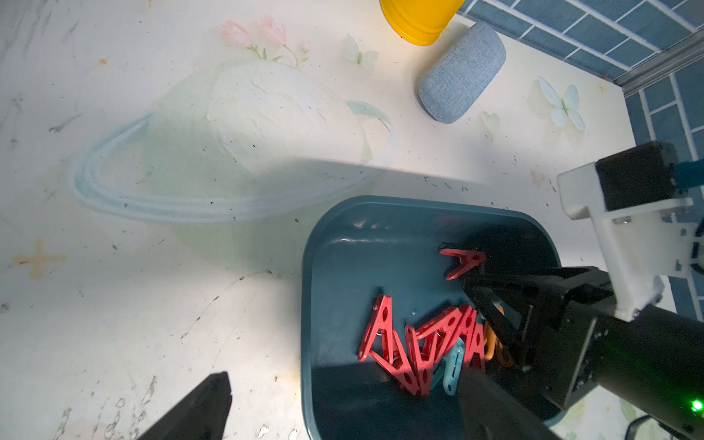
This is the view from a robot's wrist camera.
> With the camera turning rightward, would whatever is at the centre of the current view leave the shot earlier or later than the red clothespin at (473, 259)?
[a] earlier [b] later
a
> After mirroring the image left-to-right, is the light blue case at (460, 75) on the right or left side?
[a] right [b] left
b
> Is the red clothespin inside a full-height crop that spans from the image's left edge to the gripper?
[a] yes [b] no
b
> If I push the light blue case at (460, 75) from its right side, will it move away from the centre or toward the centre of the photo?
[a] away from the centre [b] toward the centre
b
